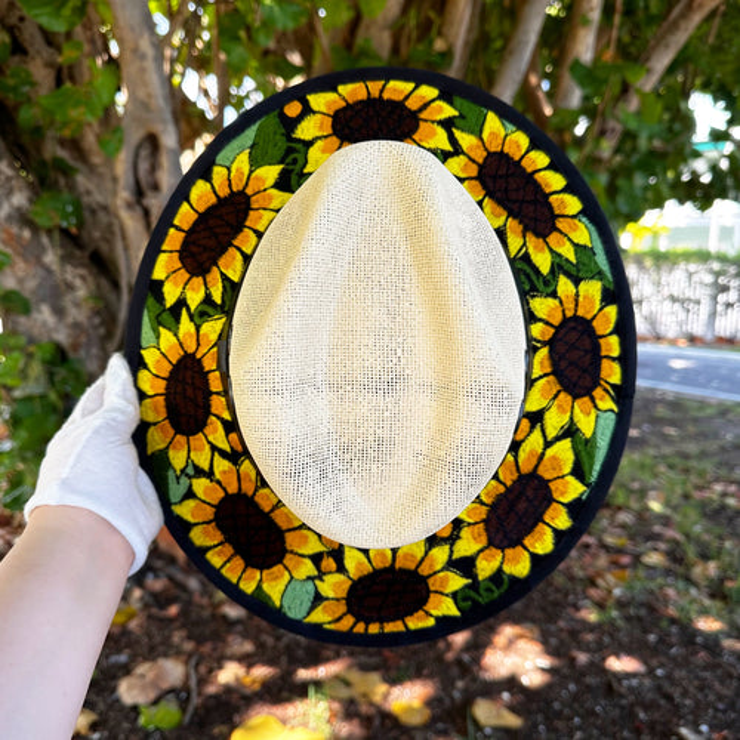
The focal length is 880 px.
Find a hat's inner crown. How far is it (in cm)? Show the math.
Location: (379, 348)
Edge pixels: (373, 546), (385, 141)
Apparent span = sqrt((385 - 373)**2 + (546 - 141)**2) = 405 px
True span ~ 23.4 cm
Depth = focal length * true span / apparent span = 880 * 23.4 / 405 = 50.8 cm
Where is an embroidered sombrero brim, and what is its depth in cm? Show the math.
Location: (554, 394)
Edge pixels: (367, 643), (403, 70)
Apparent span = sqrt((403 - 367)**2 + (643 - 70)**2) = 574 px
True span ~ 37.3 cm
Depth = focal length * true span / apparent span = 880 * 37.3 / 574 = 57.2 cm
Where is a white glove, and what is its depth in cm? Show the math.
Location: (104, 463)
Edge pixels: (110, 360), (130, 573)
Apparent span = sqrt((130 - 110)**2 + (573 - 360)**2) = 214 px
True span ~ 13.3 cm
Depth = focal length * true span / apparent span = 880 * 13.3 / 214 = 54.7 cm
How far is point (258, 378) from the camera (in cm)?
48.8
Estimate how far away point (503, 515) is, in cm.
58.9
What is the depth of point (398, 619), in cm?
60.5
